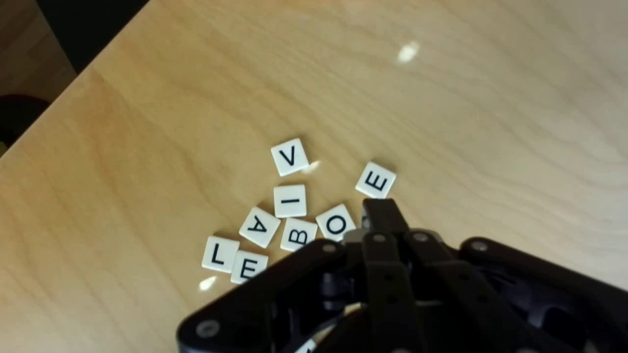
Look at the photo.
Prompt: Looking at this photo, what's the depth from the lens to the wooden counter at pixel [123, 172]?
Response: I'd say 22.3 cm.

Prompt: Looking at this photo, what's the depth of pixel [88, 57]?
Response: I'd say 100.6 cm.

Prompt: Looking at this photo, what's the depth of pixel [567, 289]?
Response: I'd say 9.9 cm.

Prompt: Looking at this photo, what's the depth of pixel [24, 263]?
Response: I'd say 21.9 cm.

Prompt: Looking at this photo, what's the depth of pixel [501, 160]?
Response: I'd say 21.5 cm.

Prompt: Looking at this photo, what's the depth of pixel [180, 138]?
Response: I'd say 22.3 cm.

